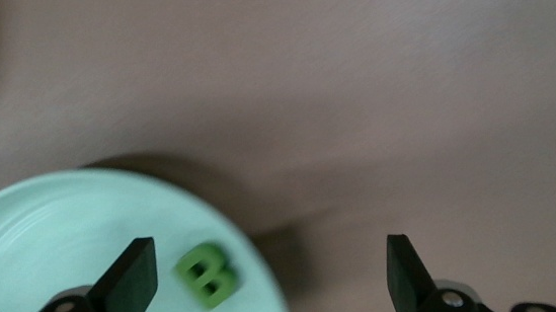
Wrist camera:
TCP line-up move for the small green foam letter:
Left by 38 mm, down by 35 mm
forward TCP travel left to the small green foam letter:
39 mm
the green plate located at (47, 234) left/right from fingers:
Left by 125 mm
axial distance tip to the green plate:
47 mm
